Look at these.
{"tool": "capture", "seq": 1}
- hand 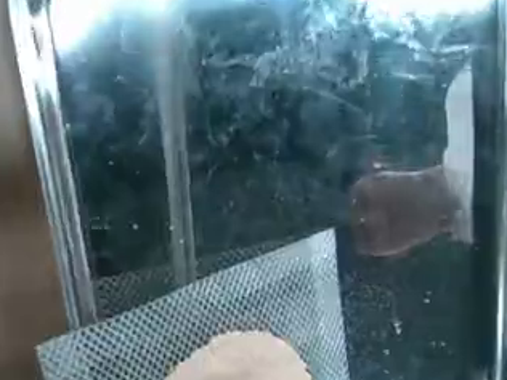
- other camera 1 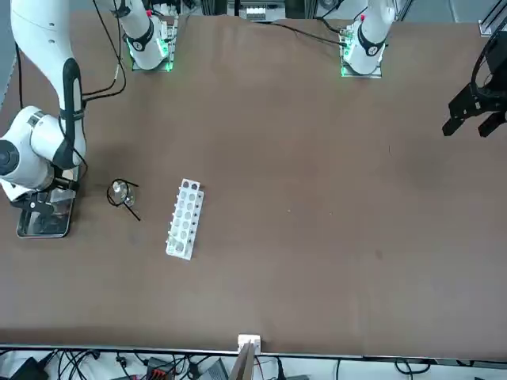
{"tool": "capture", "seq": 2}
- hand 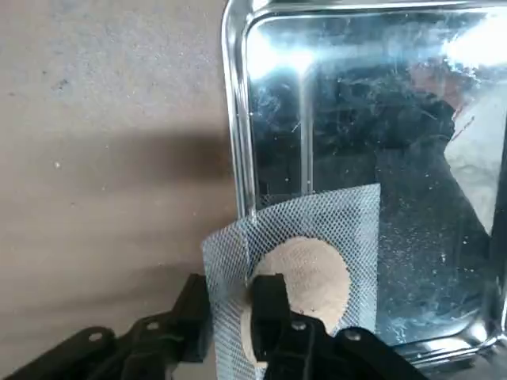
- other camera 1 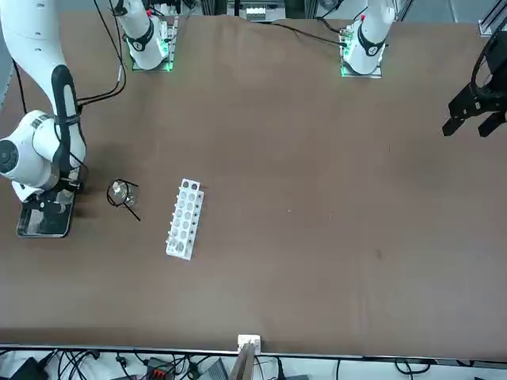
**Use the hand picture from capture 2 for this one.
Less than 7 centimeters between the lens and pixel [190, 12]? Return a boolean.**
False

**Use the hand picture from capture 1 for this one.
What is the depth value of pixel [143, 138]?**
21.4 centimeters

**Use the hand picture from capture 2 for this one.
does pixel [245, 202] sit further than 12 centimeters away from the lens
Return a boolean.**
True

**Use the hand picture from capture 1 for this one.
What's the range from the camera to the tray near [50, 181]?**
19.4 centimeters

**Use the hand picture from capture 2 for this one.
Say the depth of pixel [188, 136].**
16.2 centimeters

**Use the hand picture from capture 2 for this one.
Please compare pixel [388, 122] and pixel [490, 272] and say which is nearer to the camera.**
Pixel [388, 122]

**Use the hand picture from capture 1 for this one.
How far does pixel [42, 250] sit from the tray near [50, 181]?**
2.6 centimeters

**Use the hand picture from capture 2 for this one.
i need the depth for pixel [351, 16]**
15.9 centimeters

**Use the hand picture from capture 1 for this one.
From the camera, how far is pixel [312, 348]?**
25.3 centimeters

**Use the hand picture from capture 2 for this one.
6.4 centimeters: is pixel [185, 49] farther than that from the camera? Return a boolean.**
True

